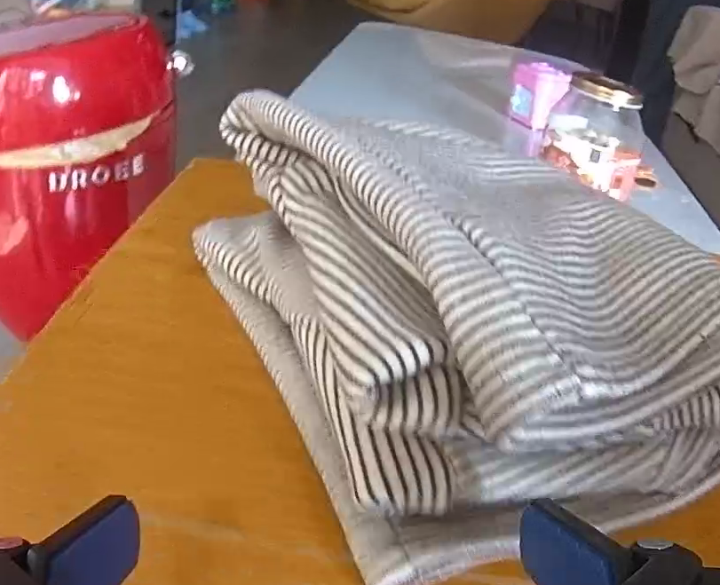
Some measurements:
Input: In the actual world, the wooden tabletop at (164, 399) is how far from the spot at (205, 46)?
Output: 10.1 ft
Input: In the actual world, the spot at (521, 25) is how far from the spot at (341, 230)?
Output: 7.6 ft
Input: In the actual world, the spot at (682, 450) is how far from the spot at (209, 99)?
Output: 7.6 ft
Input: In the actual world, the spot at (49, 333) is how far from the spot at (225, 85)?
Output: 7.8 ft
Input: i need the depth for the wooden tabletop at (164, 399)
Output: 0.7 ft
